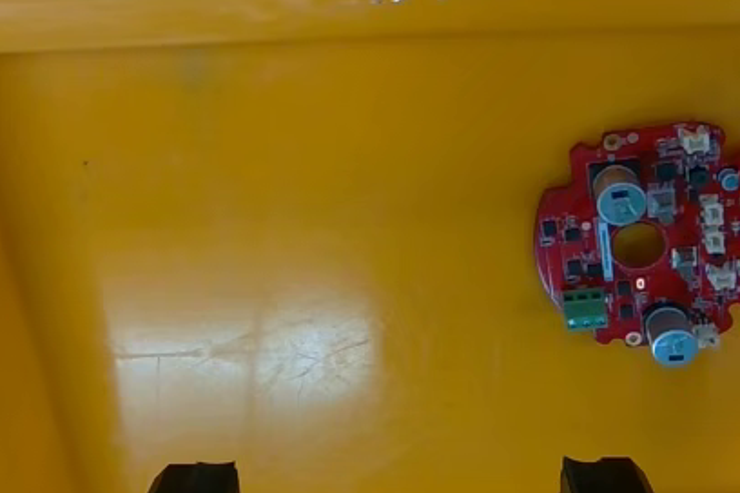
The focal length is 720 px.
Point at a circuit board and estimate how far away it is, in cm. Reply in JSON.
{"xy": [704, 231], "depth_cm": 24.9}
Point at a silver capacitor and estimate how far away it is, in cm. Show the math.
Location: (617, 194)
Endpoints: (612, 166), (627, 224)
Apparent size = √((627 - 612)² + (224 - 166)²) = 60 px
Actual size ≈ 2.0 cm
Distance from the camera = focal length · actual size / apparent size = 720 · 2.0 / 60 = 24.0 cm
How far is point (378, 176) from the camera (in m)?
0.253
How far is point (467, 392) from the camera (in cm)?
29.1
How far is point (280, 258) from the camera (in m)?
0.264
